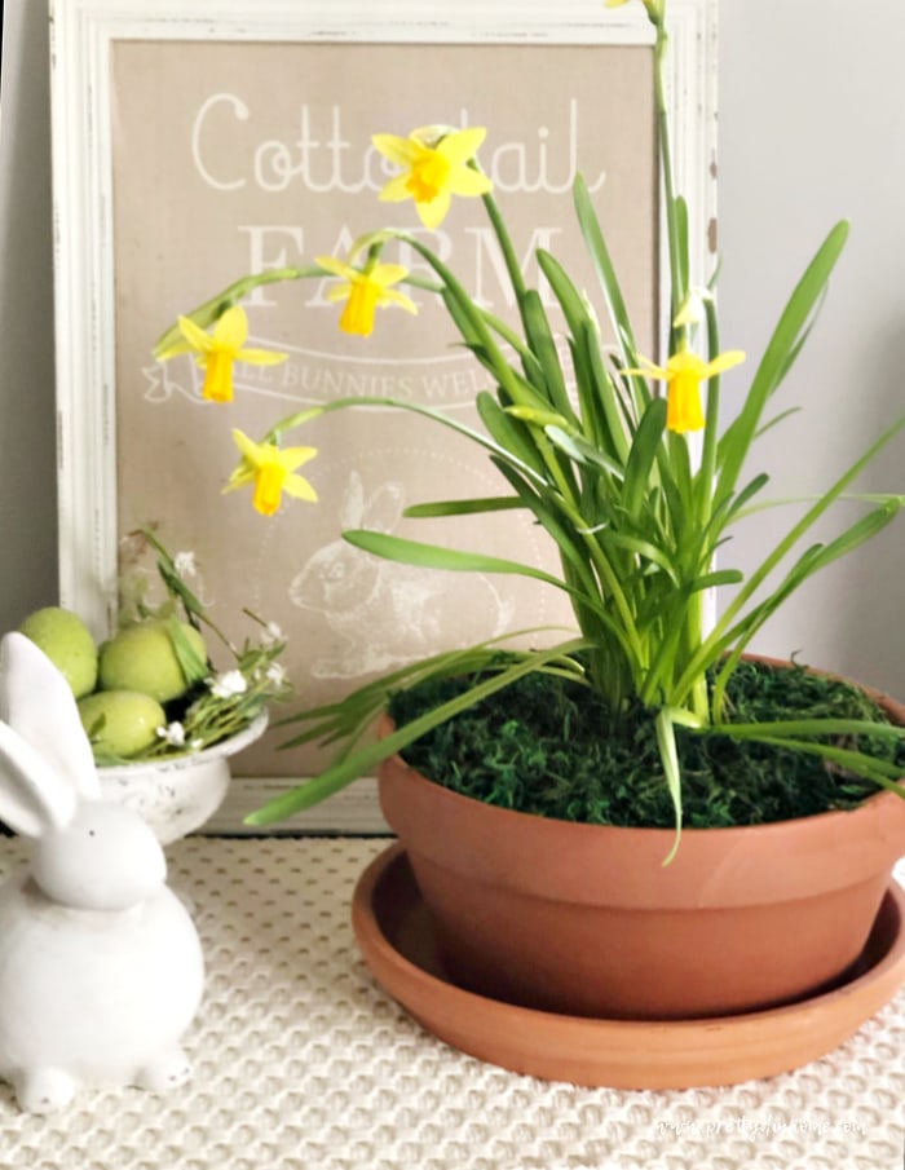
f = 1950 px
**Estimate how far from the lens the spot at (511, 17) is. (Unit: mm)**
1037 millimetres.

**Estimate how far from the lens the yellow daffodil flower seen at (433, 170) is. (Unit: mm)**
776 millimetres.

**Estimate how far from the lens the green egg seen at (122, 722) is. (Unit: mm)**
912 millimetres.

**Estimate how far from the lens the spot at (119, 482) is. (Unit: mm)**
1051 millimetres.

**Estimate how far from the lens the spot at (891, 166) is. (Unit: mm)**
1100 millimetres.

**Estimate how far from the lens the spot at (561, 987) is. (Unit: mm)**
837 millimetres.

